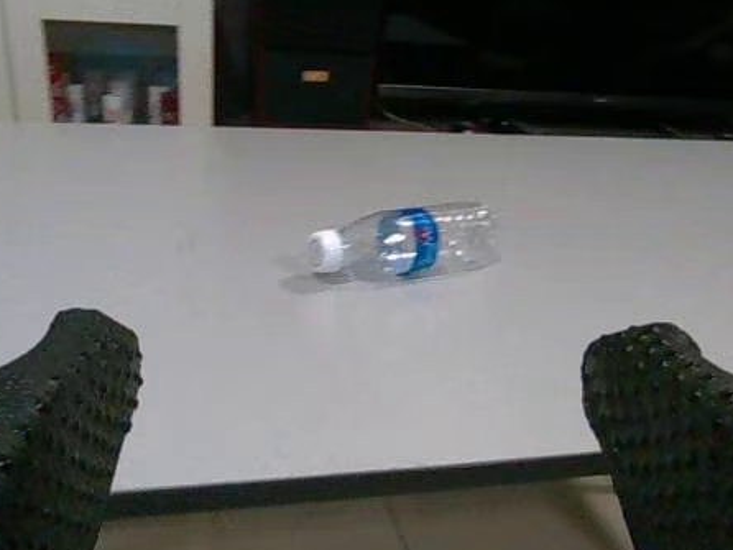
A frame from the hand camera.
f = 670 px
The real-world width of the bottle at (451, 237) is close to 4.6 centimetres.
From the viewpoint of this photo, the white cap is 44.7 centimetres away.
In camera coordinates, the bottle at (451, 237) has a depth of 48.1 centimetres.
